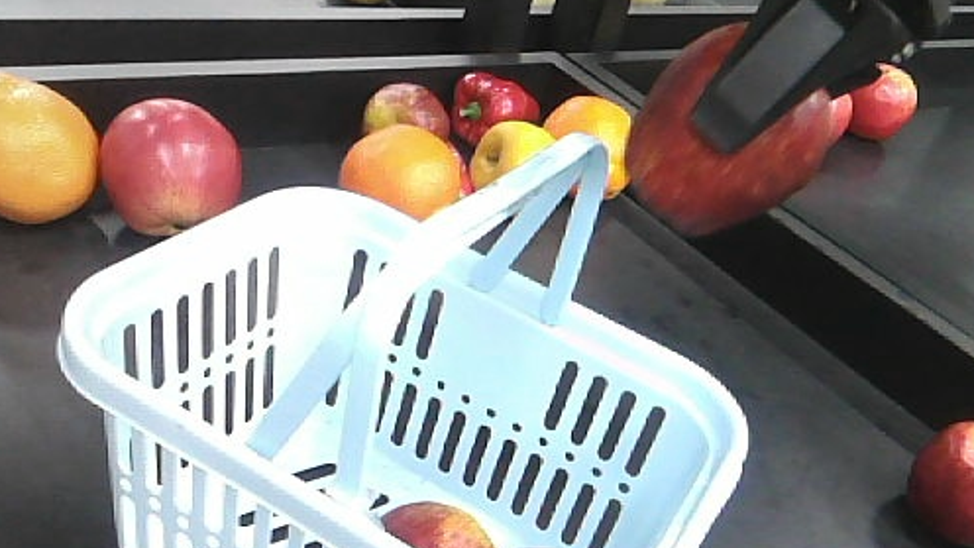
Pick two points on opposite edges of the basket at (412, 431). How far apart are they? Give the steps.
Actual size ~ 27.2 cm
Endpoints: (112, 492), (705, 373)
Apparent size = sqrt((705 - 112)**2 + (492 - 373)**2) = 605 px
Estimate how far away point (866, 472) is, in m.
0.681
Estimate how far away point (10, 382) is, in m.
0.552
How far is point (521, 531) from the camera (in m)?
0.543
